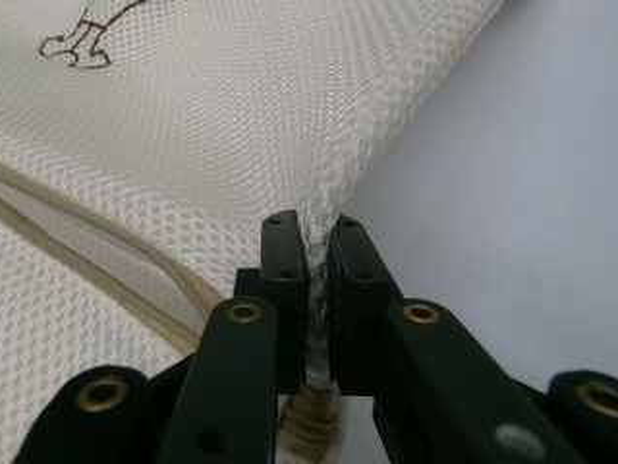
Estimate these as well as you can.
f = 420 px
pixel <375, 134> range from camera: 11.2 centimeters
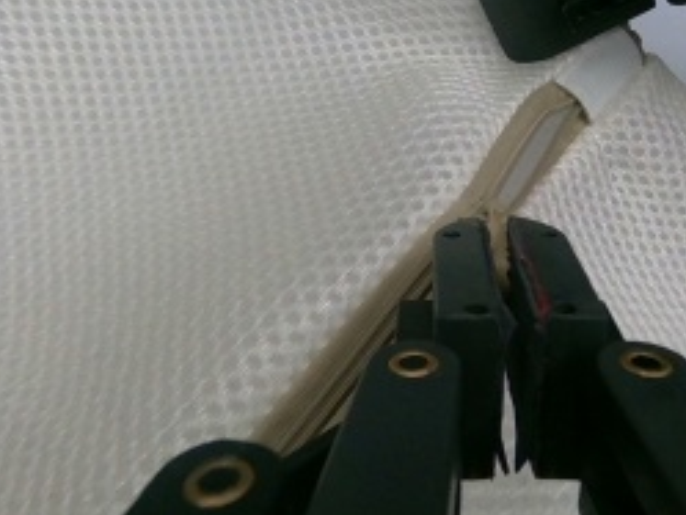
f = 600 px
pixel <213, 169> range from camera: 16.4 centimeters
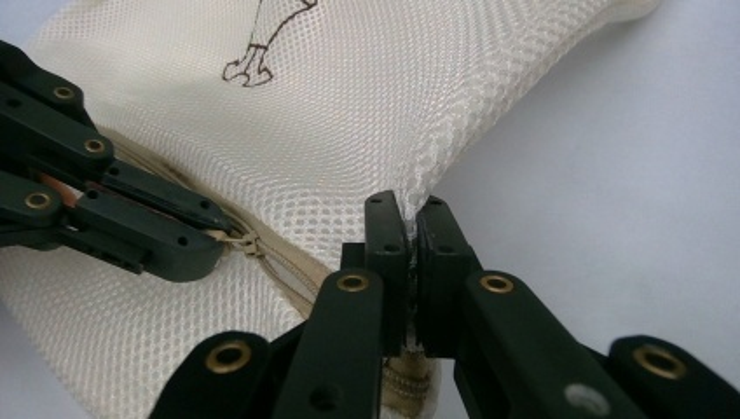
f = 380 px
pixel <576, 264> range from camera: 14.7 centimeters
